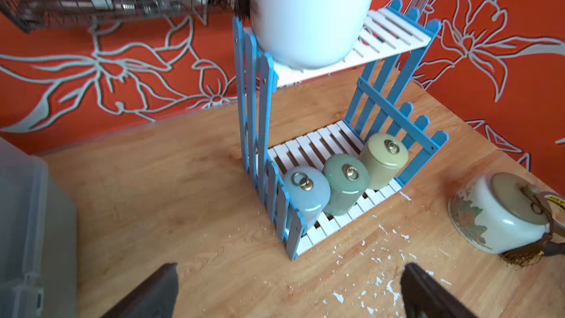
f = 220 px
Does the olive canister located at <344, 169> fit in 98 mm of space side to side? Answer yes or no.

yes

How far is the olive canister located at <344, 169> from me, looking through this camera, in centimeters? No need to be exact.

38 cm.

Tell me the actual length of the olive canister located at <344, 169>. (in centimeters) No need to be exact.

10 cm.

